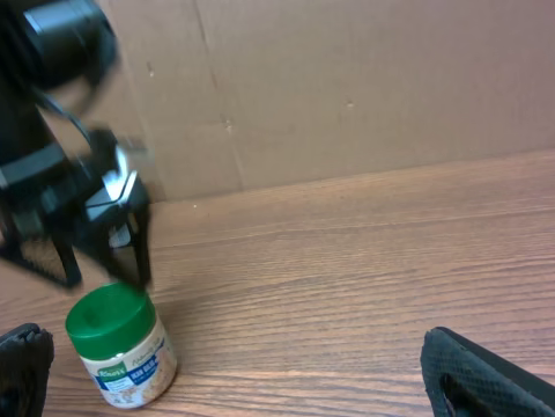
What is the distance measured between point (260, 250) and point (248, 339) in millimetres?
147

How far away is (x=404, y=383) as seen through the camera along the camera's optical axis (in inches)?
11.04

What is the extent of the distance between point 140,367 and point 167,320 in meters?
0.111

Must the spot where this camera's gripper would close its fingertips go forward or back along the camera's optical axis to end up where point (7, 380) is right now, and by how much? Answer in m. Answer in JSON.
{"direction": "back", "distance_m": 0.022}

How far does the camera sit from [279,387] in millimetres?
293

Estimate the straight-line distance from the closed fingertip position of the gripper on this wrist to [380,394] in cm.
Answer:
22.2

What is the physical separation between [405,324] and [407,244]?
12.1cm

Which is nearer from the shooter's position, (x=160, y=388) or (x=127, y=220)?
(x=127, y=220)

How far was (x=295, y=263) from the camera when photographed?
0.434m

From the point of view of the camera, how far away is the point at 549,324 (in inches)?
12.04

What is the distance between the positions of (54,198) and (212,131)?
16.08 inches

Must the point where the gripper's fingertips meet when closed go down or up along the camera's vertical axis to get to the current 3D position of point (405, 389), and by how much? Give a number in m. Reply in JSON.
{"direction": "down", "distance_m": 0.095}

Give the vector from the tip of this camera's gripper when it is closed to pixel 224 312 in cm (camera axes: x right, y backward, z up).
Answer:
(-4.6, -28.7, -7.2)

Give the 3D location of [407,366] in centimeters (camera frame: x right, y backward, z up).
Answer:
(9.8, -29.3, -11.9)

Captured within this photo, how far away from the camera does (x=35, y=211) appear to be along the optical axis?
0.746ft

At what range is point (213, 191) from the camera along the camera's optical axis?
0.668 m

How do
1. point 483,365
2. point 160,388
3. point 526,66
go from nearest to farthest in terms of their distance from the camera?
point 483,365 < point 160,388 < point 526,66

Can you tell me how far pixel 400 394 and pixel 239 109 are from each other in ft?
1.491

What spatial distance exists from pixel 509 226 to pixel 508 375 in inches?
16.19

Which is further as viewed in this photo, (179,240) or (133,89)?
(133,89)

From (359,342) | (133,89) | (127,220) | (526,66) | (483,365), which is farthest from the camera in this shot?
(133,89)

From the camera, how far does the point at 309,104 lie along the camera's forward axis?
57.9 cm

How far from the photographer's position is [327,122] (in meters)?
0.589

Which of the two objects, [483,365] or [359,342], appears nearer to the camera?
[483,365]

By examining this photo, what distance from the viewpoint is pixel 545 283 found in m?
0.344

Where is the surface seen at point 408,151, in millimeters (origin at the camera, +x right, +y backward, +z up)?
(201, -597, 89)

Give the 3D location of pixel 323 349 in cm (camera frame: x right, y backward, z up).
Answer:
(3.8, -31.9, -11.8)
